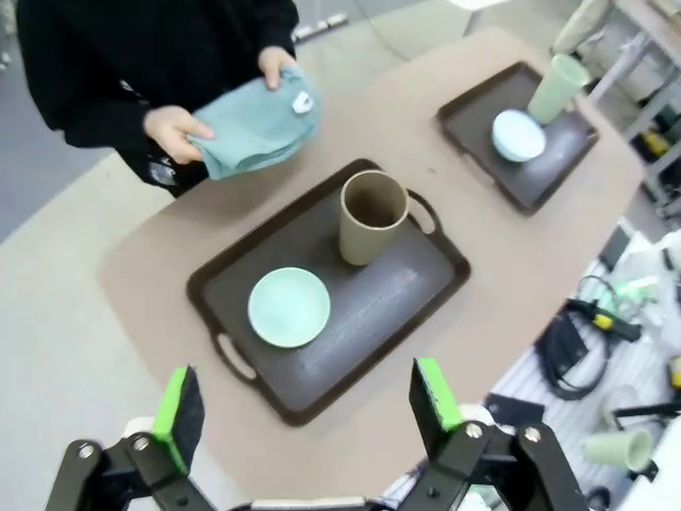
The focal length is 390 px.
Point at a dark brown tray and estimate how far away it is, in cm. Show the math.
Position in the image: (381, 300)
Opposite edges: (272, 217), (385, 354)
Apparent size = √((385 - 272)² + (354 - 217)²) = 178 px
Real size ≈ 28.4 cm
Distance = focal length · real size / apparent size = 390 · 28.4 / 178 = 62.2 cm
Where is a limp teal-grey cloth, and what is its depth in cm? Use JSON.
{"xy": [259, 128], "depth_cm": 56.9}
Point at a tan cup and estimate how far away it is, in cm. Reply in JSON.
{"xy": [375, 201], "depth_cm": 56.0}
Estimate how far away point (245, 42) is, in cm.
60.4
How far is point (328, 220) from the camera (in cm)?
65.2
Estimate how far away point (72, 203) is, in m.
1.579
